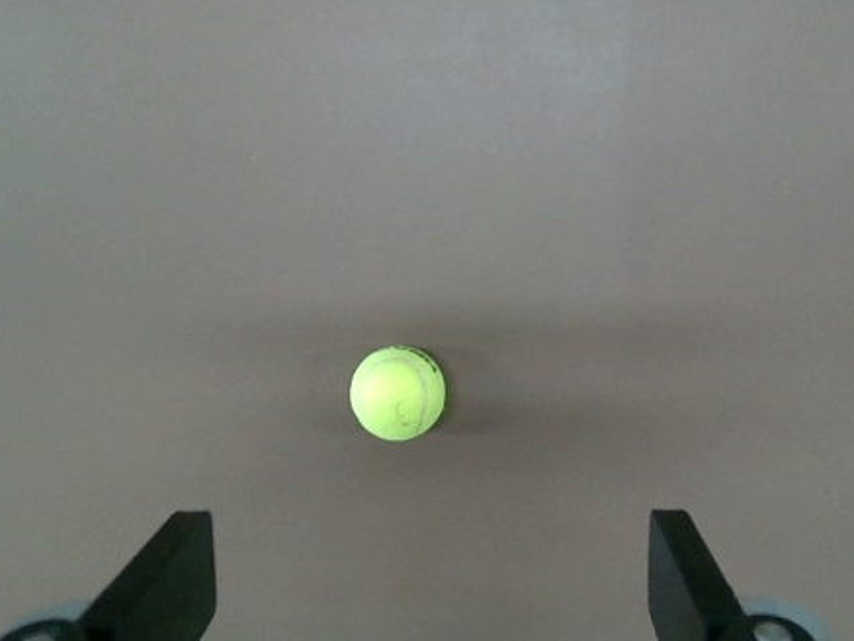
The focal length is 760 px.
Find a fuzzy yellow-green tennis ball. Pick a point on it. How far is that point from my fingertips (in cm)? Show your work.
Where the fingertips would meet: at (433, 529), depth ≈ 16.4 cm
Fuzzy yellow-green tennis ball: at (399, 382), depth ≈ 50.5 cm
Ahead = object depth - fingertip depth = 50.5 - 16.4 = 34.1 cm
Right of the fingertips ≈ -4.4 cm
Down from the fingertips ≈ 3.0 cm
Straight-line distance = √(ahead² + right² + down²) = √(34.1² + (-4.4)² + 3.0²) = 34.5 cm
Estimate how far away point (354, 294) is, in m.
0.554
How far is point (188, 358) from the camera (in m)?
0.563
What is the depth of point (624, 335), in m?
0.549
